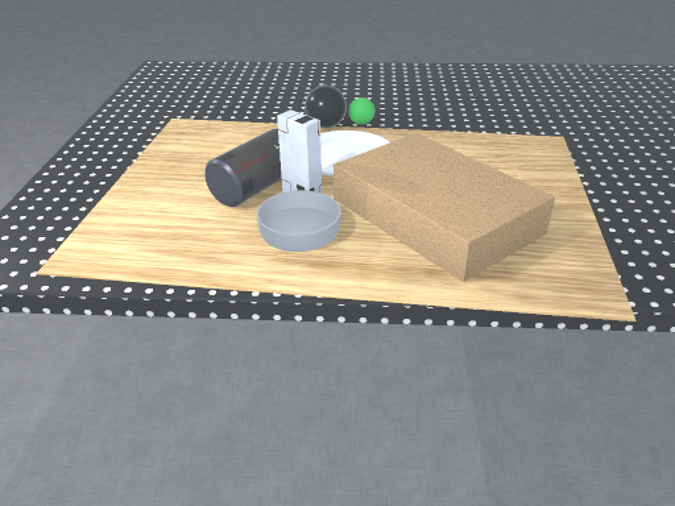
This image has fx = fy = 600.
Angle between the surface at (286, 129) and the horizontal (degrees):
90
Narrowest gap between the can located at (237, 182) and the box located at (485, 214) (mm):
70
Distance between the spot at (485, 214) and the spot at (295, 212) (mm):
238
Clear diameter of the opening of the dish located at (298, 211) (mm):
97
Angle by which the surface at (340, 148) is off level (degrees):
0
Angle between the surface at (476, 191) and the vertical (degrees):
90
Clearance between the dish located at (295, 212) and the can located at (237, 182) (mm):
30
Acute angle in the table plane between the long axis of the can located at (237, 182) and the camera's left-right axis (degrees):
53
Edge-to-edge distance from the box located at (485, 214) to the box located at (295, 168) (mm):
15
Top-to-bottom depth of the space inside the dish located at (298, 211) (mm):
23
